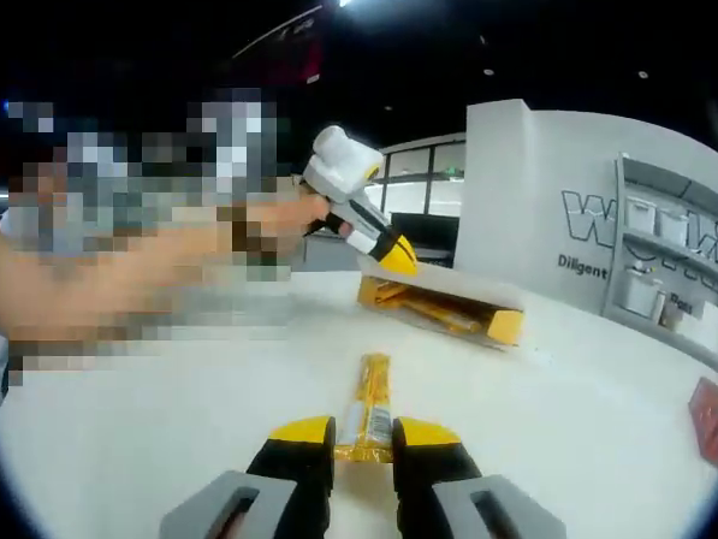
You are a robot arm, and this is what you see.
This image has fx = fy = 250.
Estimate, in the real 3D scene, the distance from pixel (x=512, y=294) to pixel (x=411, y=208). Use a full sentence.

From pixel (x=512, y=294) to pixel (x=411, y=208) it is 373.3 centimeters.

How far are pixel (x=509, y=337) and pixel (x=568, y=401) from each other? Use a full sentence.

As the crow flies, pixel (x=509, y=337) to pixel (x=568, y=401) is 12.0 centimeters.

Need the farther of pixel (x=509, y=337) and pixel (x=411, y=208) from the camera. Use a full sentence.

Of pixel (x=509, y=337) and pixel (x=411, y=208), the one sitting further away is pixel (x=411, y=208).

Say the depth of pixel (x=297, y=357). Use a full sentence.

Measured from the camera, pixel (x=297, y=357) is 21.2 centimeters away.

